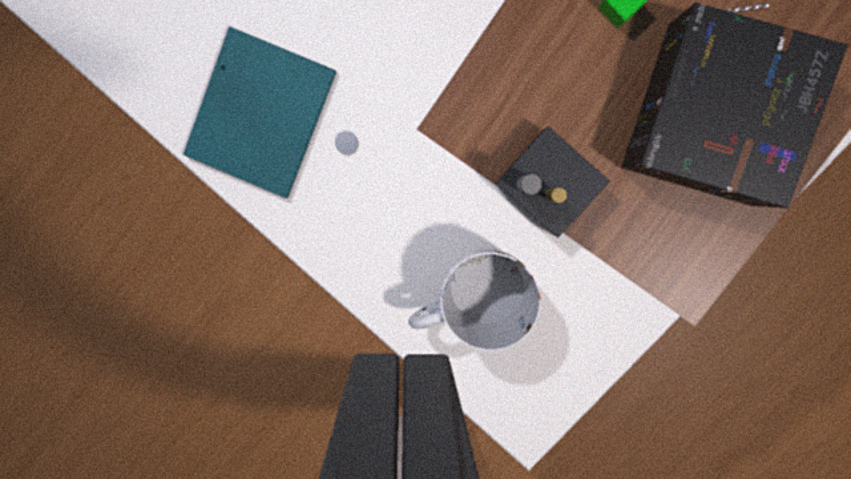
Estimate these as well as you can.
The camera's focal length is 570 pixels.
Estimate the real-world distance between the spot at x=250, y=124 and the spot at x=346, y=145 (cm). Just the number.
8
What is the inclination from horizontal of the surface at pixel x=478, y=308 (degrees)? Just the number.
0
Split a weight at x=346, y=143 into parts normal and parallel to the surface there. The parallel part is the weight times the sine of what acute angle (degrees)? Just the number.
0
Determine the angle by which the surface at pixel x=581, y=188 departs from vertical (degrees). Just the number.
90
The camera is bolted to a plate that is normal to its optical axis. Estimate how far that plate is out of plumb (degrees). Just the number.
83
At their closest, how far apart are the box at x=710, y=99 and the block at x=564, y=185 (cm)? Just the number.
2
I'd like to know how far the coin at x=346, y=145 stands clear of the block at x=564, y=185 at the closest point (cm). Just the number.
12
